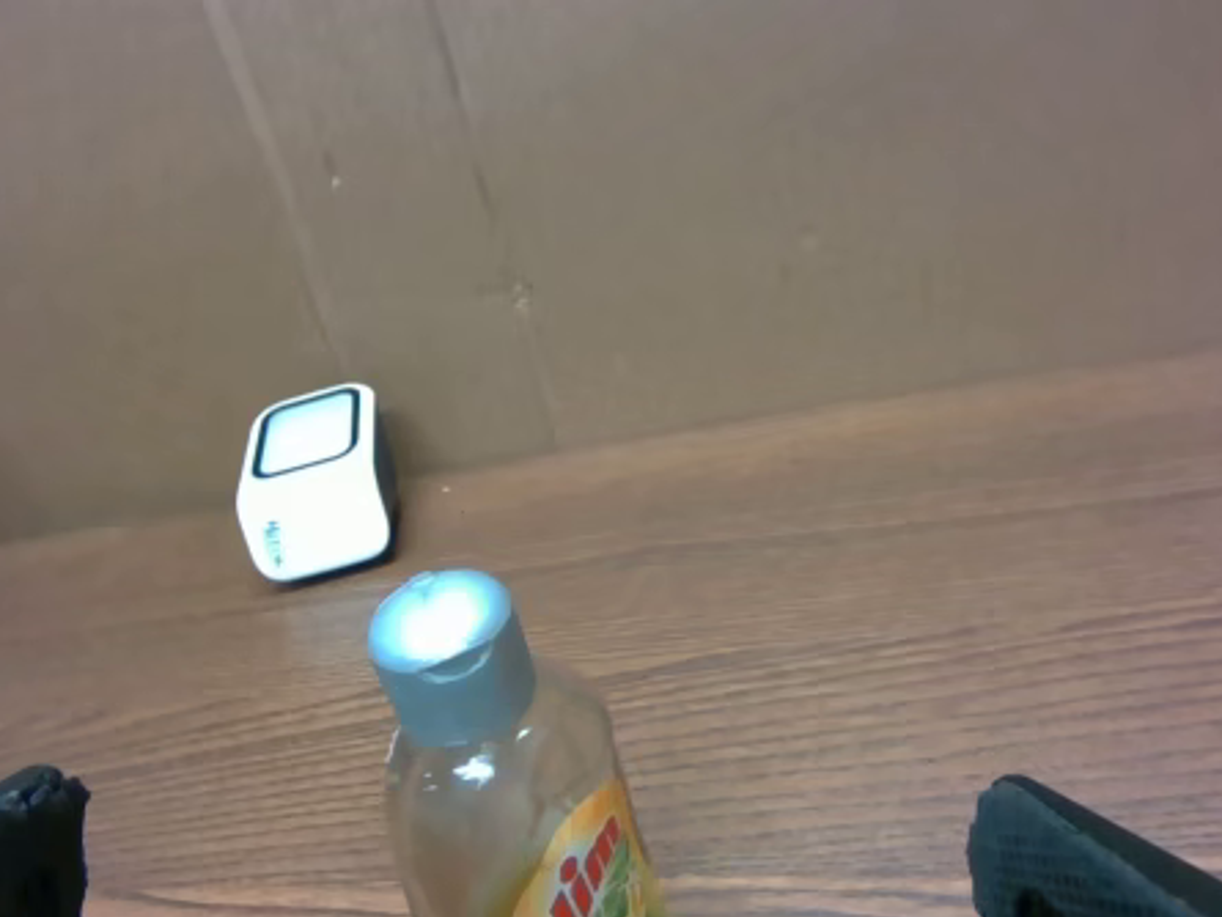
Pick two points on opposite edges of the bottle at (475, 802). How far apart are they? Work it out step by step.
True span ≈ 5.2 cm
Edges: (391, 828), (615, 761)
Span in the image = √((615 − 391)² + (828 − 761)²) = 234 px
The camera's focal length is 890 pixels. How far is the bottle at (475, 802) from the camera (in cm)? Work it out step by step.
Distance = focal length × true span ÷ span in the image = 890 × 5.2 ÷ 234 = 19.8 cm
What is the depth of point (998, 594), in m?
0.388
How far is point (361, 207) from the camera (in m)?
0.599
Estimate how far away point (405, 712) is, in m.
0.184
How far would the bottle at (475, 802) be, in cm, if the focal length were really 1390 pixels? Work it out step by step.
Distance = focal length × true span ÷ span in the image = 1390 × 5.2 ÷ 234 = 30.9 cm
